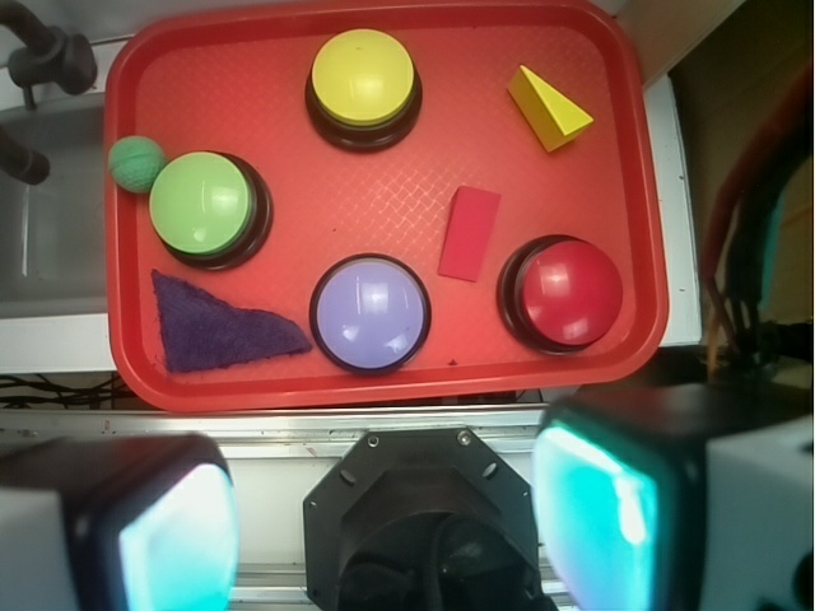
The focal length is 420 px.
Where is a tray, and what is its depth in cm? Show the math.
Location: (382, 191)
Endpoints: (107, 217), (653, 181)
Apparent span = √((653 - 107)² + (217 - 181)²) = 547 px
Actual span ≈ 43.0 cm
Distance from the camera = focal length × actual span / apparent span = 420 × 43.0 / 547 = 33.0 cm
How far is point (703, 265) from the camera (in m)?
0.33
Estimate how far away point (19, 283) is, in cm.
34.4
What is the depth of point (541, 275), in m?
0.30
